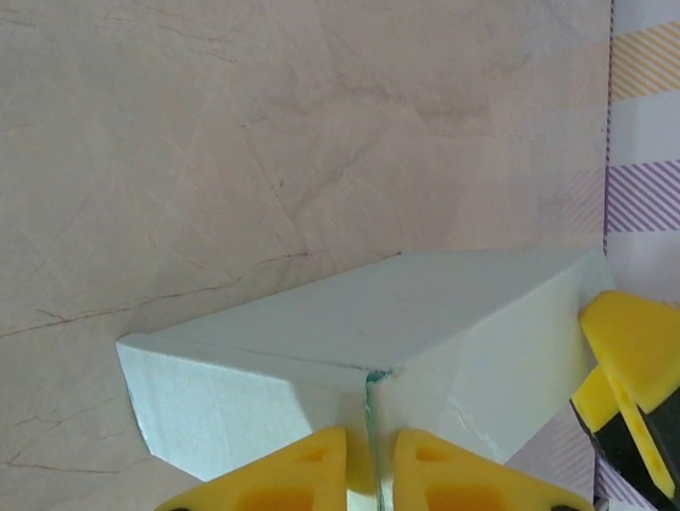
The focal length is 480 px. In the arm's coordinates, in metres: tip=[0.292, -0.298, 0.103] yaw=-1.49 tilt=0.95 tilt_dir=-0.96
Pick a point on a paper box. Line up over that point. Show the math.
Paper box: pixel (384, 325)
Where the gripper would land: (274, 426)
Offset right in the image ~ 0.025 m
Offset up in the image ~ 0.022 m
Image right, in the arm's axes = (cos(yaw), sin(yaw)) = (cos(-1.49), sin(-1.49)) = (0.081, -0.997)
Image up, in the arm's axes = (-sin(yaw), cos(yaw)) = (0.997, 0.081)
Move = offset right * image right + offset up * image up = 0.025 * (0.081, -0.997) + 0.022 * (0.997, 0.081) = (0.024, -0.023) m
New position = tip + move = (0.292, -0.298) + (0.024, -0.023) = (0.316, -0.321) m
Distance to move = sqrt(0.024**2 + (-0.023)**2) = 0.033 m
Already lined up (within 0.02 m)? 0.033 >= 0.02, so no
